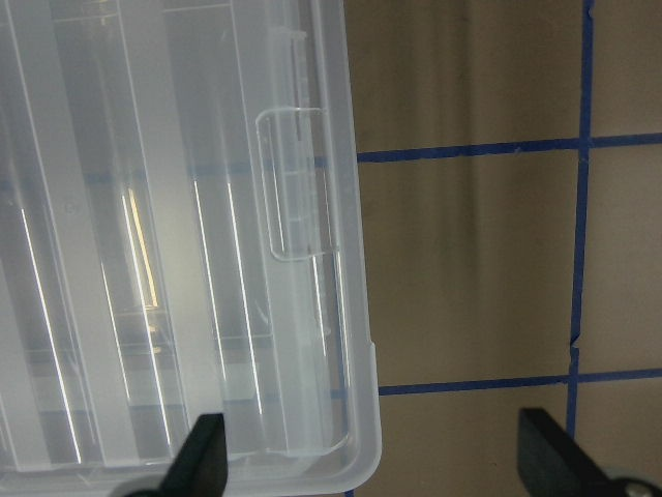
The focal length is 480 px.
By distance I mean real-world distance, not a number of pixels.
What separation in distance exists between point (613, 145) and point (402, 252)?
0.219 m

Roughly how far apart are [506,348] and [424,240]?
14.3 centimetres

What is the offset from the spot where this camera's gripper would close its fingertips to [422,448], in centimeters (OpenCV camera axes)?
(8.4, 15.7, 35.6)

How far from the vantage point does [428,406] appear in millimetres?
505

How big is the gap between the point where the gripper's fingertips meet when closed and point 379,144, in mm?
327

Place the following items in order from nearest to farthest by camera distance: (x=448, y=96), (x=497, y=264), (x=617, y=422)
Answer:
1. (x=448, y=96)
2. (x=497, y=264)
3. (x=617, y=422)

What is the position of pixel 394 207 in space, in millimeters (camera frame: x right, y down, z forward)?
(59, -39, 460)

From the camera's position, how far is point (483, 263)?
47.2 centimetres

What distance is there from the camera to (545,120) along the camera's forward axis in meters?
0.443

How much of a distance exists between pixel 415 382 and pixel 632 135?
31.6cm

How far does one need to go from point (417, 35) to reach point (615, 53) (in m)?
0.180

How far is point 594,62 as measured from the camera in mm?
432

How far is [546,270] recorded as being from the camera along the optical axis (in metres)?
0.473

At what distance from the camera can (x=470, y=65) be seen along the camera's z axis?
0.432 meters

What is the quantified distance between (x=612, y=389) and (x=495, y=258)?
194 mm

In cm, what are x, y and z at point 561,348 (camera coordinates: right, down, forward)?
(23.3, 10.2, 49.1)

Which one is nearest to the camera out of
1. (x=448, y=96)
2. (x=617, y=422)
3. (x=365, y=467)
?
(x=365, y=467)

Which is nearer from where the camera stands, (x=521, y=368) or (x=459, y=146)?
(x=459, y=146)

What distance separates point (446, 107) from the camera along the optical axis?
0.440 meters

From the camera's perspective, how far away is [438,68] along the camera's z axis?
0.433 m

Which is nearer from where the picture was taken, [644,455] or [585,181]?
[585,181]

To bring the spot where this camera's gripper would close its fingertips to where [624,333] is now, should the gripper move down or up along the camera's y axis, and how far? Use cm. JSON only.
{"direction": "down", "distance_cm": 2.9}

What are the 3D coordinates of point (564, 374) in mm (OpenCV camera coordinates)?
(239, 130, 497)

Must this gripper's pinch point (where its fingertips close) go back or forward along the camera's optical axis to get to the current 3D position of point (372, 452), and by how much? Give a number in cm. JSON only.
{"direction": "forward", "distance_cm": 20.1}

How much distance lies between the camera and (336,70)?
0.920 feet

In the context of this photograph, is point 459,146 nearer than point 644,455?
Yes

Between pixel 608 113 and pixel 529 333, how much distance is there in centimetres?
22.3
